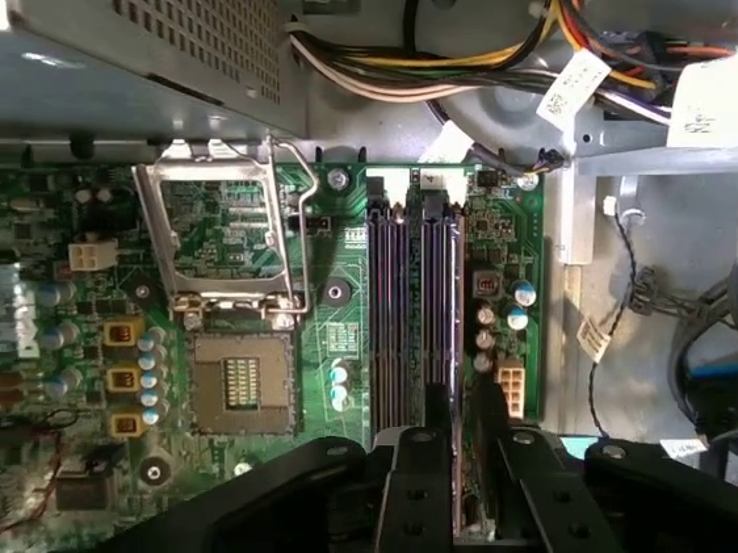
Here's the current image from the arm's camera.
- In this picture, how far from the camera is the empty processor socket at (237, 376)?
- Close to 0.205 m.
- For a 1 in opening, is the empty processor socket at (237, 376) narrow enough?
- No
